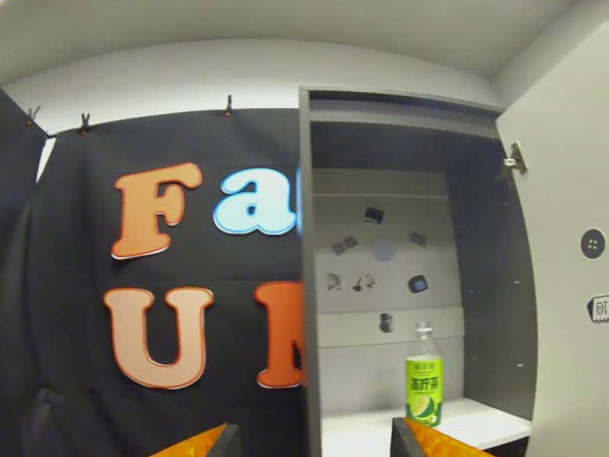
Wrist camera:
Tell me: pixel x=181, y=75 or pixel x=260, y=257, which is nearer the camera?
pixel x=260, y=257
I want the one farther from the camera, pixel x=141, y=378 or the grey cabinet at x=315, y=336.
pixel x=141, y=378
Is pixel x=108, y=322 in excess of 200 cm from the lens?
no
How far is pixel x=48, y=290 from where the picture was taken? A rough figure will do.
76 cm
